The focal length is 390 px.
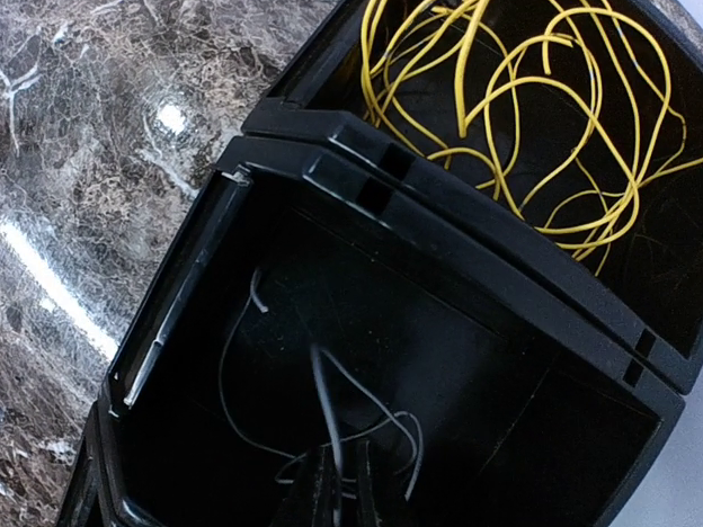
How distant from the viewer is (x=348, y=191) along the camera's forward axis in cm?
8.5

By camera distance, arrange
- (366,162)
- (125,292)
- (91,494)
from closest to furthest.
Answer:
(366,162)
(91,494)
(125,292)

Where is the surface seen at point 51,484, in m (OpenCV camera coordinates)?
(-0.180, 0.133, 0.156)

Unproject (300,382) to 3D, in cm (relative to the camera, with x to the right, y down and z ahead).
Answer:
(-2.2, 5.1, 16.0)

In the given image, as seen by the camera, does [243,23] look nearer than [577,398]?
No

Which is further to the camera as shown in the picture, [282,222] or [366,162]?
[282,222]

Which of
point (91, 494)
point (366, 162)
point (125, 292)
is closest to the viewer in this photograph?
point (366, 162)

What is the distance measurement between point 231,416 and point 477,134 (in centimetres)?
16.8

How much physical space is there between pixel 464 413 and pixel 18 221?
253 mm

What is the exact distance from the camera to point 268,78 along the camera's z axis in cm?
16.3

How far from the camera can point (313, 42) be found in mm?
128

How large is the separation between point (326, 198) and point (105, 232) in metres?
0.133

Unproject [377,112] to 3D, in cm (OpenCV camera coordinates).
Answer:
(1.1, -6.2, 14.9)

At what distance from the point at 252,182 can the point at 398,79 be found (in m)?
0.077

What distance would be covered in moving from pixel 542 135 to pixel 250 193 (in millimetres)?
138

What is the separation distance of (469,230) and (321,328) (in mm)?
91

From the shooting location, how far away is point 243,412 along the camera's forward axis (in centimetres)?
15.9

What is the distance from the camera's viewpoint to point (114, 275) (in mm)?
159

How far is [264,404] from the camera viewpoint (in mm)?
159

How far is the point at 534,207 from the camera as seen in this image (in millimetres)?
164

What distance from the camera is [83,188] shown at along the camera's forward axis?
0.159 m

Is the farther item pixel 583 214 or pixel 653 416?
pixel 583 214

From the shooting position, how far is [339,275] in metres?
0.160
